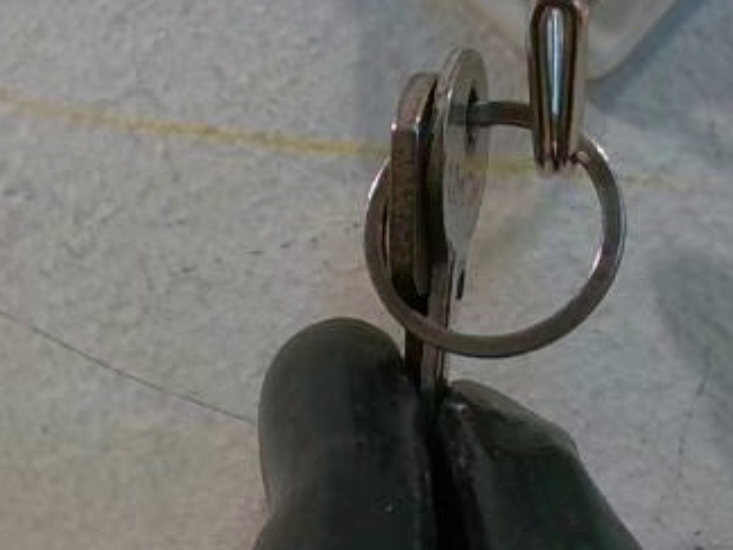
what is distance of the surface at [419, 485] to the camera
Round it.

roughly 8 cm

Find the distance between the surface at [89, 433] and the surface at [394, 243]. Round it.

roughly 8 cm

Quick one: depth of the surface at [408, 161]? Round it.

roughly 10 cm

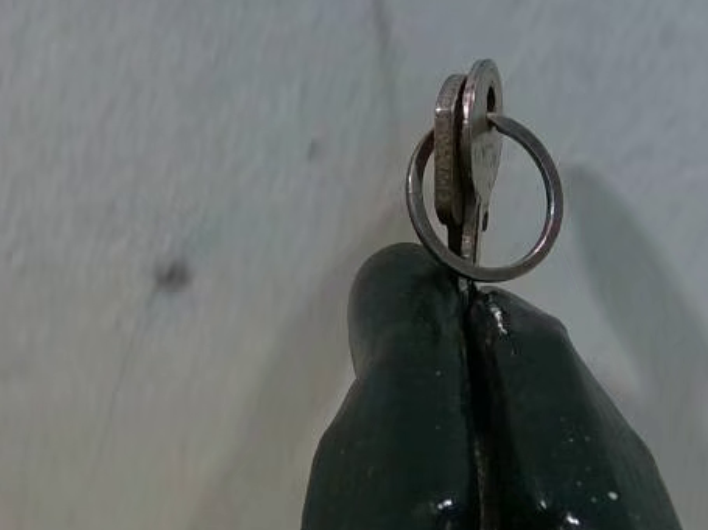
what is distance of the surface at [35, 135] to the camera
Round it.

roughly 12 cm

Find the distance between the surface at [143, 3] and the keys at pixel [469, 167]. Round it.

roughly 6 cm

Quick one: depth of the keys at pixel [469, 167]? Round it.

roughly 10 cm

